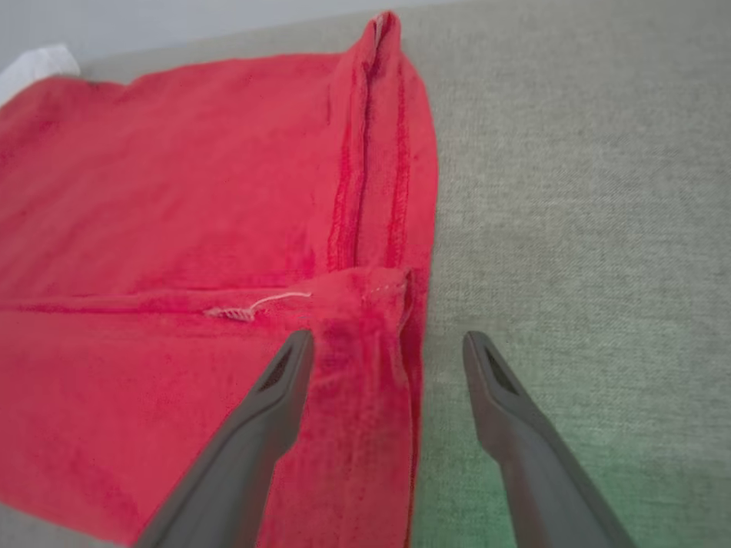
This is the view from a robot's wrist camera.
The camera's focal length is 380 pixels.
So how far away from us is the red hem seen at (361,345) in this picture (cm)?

12.2

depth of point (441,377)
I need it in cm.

12.4

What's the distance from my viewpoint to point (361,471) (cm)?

11.1

